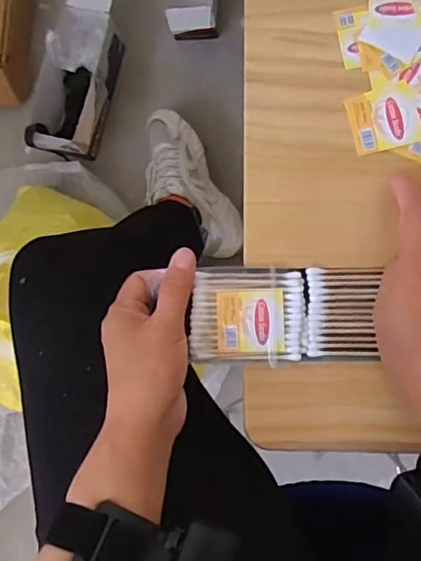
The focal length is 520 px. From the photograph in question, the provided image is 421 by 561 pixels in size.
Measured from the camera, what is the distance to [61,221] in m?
0.692

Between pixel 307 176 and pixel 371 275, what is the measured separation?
0.079 metres

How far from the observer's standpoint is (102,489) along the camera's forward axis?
0.930 ft

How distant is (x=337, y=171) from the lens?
0.356 meters

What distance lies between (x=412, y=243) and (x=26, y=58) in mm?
846

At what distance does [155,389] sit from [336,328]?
12.3cm

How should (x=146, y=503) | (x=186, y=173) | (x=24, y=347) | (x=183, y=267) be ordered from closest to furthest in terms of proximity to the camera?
1. (x=146, y=503)
2. (x=183, y=267)
3. (x=24, y=347)
4. (x=186, y=173)

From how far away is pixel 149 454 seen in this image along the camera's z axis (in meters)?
0.296

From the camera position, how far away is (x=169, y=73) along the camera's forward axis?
36.90 inches

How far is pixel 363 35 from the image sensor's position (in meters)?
0.358

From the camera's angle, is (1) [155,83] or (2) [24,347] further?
(1) [155,83]

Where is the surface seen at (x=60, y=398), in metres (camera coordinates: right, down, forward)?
(-0.126, 0.100, 0.442)

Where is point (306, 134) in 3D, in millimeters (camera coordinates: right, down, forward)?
(66, -100, 359)

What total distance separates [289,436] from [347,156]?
19.1 centimetres

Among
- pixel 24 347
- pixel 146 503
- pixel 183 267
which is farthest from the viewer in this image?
pixel 24 347

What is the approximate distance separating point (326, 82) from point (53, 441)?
13.51 inches

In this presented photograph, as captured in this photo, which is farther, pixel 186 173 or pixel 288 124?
pixel 186 173

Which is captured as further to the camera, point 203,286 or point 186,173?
point 186,173

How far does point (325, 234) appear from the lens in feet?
1.154

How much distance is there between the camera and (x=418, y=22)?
356mm

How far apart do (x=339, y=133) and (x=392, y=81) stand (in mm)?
49

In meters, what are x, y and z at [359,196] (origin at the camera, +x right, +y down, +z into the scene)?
(0.100, -0.057, 0.353)

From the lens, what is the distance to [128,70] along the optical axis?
3.016 feet
